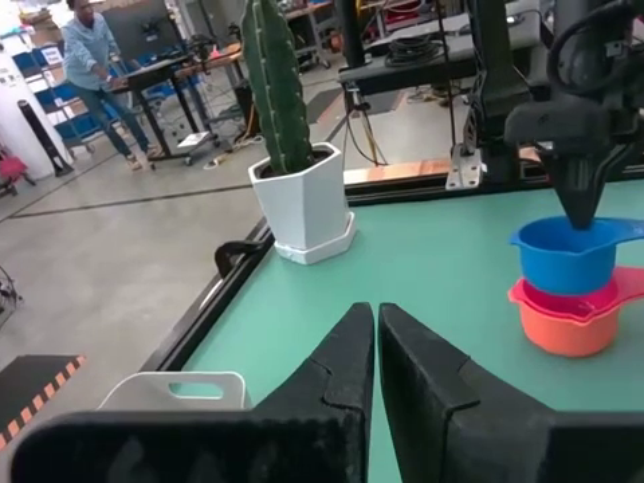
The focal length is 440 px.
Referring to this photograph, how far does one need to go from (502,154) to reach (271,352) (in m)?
0.432

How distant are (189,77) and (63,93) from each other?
203.0 centimetres

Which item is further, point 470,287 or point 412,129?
point 412,129

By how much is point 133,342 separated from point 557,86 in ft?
7.250

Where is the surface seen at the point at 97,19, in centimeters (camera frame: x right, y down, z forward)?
(-194.5, -192.4, 380.9)

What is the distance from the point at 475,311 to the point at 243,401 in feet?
0.849

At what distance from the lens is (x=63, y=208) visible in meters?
4.441

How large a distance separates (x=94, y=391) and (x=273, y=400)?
218.9 centimetres

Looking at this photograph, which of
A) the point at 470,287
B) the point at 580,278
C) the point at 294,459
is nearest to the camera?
the point at 294,459

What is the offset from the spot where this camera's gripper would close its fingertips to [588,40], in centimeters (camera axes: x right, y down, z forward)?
(19.2, -17.5, 21.9)

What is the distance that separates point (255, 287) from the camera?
24.77 inches

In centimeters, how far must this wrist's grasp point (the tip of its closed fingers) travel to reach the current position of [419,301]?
41.1

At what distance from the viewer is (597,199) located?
360mm

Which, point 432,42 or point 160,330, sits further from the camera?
point 160,330

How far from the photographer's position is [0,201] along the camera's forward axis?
5.398 metres

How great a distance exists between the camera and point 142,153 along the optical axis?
191.21 inches

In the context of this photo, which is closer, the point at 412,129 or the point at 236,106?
the point at 412,129

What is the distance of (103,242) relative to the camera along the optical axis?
3398mm

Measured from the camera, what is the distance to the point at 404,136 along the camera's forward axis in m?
3.422

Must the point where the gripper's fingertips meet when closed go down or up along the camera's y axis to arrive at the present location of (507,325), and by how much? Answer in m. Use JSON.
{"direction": "down", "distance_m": 0.065}

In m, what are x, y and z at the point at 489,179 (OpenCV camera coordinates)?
(0.256, -0.096, 0.659)

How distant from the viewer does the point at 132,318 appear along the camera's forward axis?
2335mm

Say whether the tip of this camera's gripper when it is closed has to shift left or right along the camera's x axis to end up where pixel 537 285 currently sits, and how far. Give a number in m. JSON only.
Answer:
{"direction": "right", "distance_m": 0.176}

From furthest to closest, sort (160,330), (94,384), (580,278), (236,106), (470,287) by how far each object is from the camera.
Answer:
(236,106)
(160,330)
(94,384)
(470,287)
(580,278)

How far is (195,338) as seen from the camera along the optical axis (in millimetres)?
557

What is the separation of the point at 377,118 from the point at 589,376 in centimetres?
384.7

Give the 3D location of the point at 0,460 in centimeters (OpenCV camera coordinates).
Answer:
(-124.9, 85.4, 170.5)
